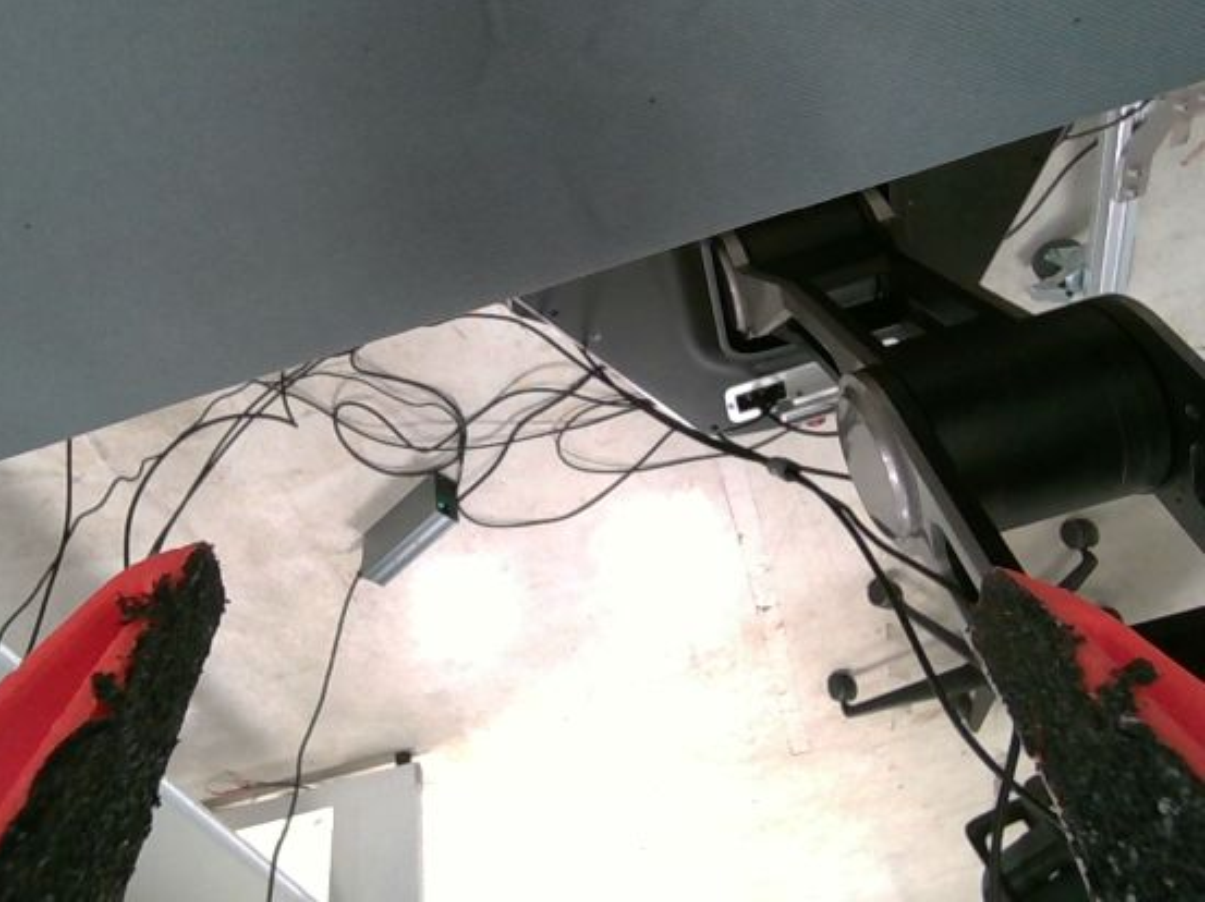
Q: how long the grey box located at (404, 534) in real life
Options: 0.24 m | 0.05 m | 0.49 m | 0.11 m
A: 0.24 m
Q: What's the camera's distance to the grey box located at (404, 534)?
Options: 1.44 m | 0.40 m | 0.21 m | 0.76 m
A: 1.44 m
